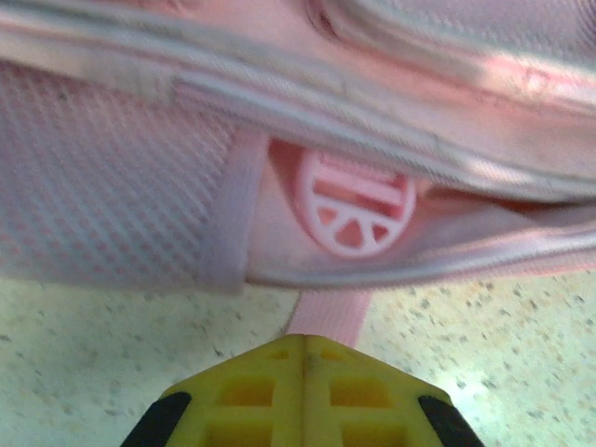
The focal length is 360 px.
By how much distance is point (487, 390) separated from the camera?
14.3cm

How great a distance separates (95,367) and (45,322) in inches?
0.89

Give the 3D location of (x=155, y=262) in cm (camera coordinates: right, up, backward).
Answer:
(-2.8, -0.8, -7.1)

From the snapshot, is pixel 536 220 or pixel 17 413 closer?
pixel 536 220

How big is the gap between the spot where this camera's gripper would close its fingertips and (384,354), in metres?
0.057

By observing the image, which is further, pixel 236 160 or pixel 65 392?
pixel 65 392

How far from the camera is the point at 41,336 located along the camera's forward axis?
4.76 inches

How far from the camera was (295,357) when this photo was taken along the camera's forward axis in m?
0.077

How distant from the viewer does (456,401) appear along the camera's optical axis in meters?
0.141

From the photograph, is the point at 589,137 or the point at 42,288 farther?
the point at 42,288

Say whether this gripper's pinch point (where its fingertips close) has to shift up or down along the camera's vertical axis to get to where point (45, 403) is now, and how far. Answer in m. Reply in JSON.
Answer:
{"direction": "down", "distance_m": 0.026}

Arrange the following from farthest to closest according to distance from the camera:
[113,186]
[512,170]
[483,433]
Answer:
[483,433], [512,170], [113,186]

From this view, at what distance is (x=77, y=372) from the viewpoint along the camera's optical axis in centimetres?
12.2

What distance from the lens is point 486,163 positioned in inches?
3.56

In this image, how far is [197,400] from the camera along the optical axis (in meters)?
0.061

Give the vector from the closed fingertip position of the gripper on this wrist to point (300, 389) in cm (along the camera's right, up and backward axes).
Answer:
(-0.1, 0.5, 2.9)

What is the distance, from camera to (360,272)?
0.297ft

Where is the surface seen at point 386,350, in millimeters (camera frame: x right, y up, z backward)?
(34, -49, -138)

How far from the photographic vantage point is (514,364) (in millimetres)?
145

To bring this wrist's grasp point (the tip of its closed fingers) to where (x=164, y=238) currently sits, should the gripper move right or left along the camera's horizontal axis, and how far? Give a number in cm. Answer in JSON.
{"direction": "left", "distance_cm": 2.8}

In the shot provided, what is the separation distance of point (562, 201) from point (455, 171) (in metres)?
0.032

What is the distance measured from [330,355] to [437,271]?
1.31 inches

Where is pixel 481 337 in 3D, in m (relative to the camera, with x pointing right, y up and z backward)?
(0.074, -0.046, -0.144)

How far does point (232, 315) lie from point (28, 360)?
68mm

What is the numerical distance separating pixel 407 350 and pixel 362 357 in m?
0.072

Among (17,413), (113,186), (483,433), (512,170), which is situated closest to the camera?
(113,186)

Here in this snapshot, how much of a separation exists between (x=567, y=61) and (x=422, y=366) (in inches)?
4.32
